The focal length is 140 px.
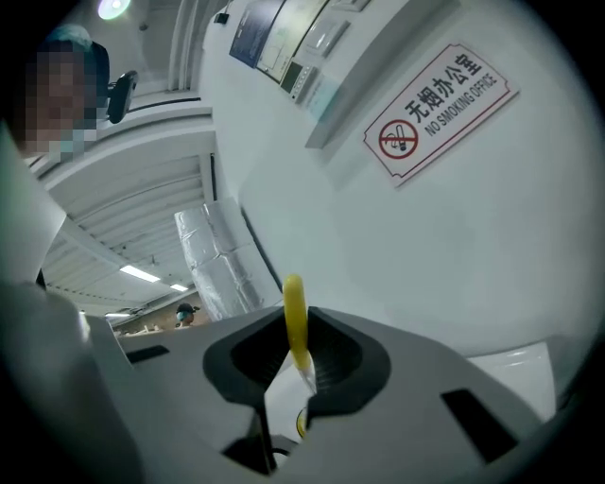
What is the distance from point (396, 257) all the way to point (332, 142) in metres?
0.270

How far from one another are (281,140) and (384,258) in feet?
1.403

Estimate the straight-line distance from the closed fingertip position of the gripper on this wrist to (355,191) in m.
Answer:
0.247

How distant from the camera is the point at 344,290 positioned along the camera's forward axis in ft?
1.238

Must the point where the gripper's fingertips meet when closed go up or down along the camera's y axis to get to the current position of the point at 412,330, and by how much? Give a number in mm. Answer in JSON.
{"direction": "down", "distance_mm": 151}

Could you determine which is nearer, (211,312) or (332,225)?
(332,225)

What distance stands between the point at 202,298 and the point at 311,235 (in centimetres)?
57.0

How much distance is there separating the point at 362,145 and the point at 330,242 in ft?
0.770

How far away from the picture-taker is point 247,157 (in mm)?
587

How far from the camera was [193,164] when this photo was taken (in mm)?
1283

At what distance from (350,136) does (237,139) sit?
660 mm

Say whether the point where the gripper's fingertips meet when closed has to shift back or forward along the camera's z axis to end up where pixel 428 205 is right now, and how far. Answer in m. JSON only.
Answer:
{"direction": "forward", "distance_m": 0.068}

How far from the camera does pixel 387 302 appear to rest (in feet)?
0.919

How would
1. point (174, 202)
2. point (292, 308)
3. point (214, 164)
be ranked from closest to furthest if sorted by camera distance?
point (292, 308) → point (214, 164) → point (174, 202)

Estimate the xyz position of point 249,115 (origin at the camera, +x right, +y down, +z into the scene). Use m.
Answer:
(-0.228, -0.521, 0.470)

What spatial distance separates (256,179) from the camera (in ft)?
1.887

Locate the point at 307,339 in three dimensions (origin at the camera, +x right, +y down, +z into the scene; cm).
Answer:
(0.3, 7.4, 9.2)

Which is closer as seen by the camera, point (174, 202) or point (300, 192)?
point (300, 192)

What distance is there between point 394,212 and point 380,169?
0.256ft

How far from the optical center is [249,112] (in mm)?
465

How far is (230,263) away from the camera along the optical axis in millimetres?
659

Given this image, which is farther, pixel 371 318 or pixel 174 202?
pixel 174 202

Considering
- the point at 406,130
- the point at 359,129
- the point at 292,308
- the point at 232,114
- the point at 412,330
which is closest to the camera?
the point at 292,308

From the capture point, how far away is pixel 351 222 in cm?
30.1

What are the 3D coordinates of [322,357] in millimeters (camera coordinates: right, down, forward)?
(13, 78, 77)

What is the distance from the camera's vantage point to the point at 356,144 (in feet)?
0.755

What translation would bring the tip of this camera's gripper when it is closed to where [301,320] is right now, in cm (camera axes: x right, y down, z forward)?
(0.6, 0.2, -1.8)
